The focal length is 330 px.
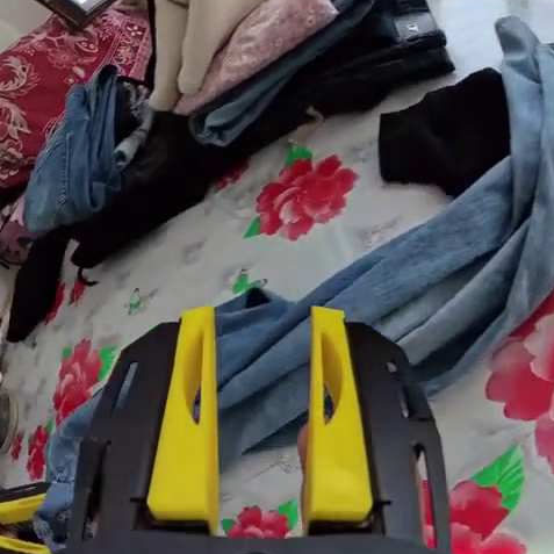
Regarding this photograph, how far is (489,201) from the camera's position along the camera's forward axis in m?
0.264

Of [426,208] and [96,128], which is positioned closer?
[426,208]

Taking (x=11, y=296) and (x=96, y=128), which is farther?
(x=11, y=296)

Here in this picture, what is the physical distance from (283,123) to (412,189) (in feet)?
0.860

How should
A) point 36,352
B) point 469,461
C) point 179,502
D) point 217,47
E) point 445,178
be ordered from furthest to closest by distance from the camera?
1. point 36,352
2. point 217,47
3. point 445,178
4. point 469,461
5. point 179,502

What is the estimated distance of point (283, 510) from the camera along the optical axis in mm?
275

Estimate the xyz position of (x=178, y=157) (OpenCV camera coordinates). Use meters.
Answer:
(-0.183, -0.231, 0.587)

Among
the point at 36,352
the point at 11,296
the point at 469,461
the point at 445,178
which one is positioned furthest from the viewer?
the point at 11,296

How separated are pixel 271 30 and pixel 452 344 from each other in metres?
0.448

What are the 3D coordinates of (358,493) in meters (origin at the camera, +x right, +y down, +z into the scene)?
(0.018, 0.045, 0.059)

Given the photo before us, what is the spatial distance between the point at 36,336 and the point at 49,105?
0.843 metres

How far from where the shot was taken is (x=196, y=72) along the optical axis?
0.466m

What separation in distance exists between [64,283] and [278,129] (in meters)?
0.761

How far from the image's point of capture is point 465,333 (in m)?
0.250

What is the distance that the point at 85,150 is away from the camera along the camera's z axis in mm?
554

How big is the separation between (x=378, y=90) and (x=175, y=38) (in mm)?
327

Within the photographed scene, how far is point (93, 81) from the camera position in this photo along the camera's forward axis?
57.3cm

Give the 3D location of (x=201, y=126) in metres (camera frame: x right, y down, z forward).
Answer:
(-0.124, -0.261, 0.525)

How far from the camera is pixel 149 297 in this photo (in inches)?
22.14

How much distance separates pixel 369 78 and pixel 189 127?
304 mm

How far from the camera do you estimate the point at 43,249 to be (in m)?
0.931

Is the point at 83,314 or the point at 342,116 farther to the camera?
the point at 83,314

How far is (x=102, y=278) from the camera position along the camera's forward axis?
0.710 metres
